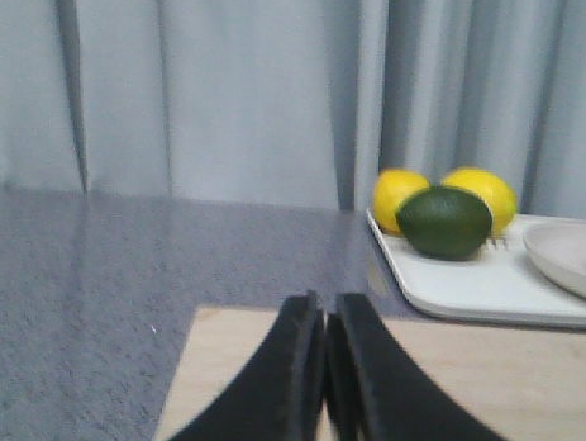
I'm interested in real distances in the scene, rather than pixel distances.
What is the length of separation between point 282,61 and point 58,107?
24.1 centimetres

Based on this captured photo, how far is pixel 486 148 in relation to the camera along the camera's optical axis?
73.2 centimetres

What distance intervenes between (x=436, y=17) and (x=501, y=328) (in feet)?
1.295

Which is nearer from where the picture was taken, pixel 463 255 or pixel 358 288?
pixel 358 288

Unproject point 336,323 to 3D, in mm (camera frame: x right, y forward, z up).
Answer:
(8, 117, -19)

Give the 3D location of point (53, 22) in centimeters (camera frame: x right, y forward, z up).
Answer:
(-24.4, 64.3, 20.3)

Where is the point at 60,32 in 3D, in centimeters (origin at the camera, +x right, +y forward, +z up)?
(-24.0, 64.9, 19.4)

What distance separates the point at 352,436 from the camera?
0.094 m

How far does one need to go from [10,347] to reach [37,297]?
2.83 inches

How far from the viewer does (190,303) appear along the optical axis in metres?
0.441

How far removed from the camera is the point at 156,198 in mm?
703

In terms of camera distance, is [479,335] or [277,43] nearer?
[479,335]

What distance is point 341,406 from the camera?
10.4 cm

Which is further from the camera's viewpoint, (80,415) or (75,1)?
(75,1)

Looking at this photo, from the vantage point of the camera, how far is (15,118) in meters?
0.666

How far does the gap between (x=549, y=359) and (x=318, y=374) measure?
1.000ft

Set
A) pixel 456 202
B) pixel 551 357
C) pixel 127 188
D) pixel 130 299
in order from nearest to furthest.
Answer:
pixel 551 357 < pixel 130 299 < pixel 456 202 < pixel 127 188

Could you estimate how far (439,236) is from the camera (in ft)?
1.792

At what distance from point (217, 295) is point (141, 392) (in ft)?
0.440

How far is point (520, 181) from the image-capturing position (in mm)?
731

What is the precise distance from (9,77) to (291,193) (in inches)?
12.50

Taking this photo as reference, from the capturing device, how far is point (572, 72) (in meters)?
0.714

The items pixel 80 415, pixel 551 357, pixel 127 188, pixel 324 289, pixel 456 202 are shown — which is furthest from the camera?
pixel 127 188
